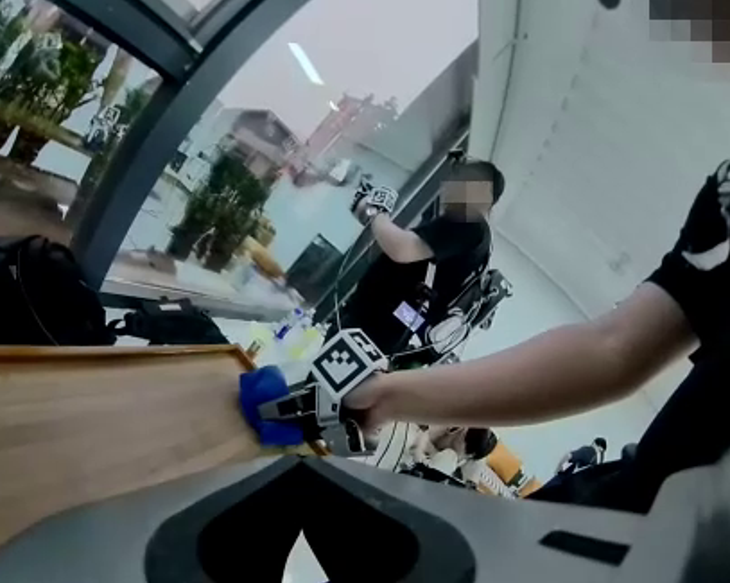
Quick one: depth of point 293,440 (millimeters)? 344
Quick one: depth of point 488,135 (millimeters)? 1999
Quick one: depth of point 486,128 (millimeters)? 1857
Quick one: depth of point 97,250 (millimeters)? 434
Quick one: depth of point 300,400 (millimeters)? 337
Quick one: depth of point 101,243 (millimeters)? 435
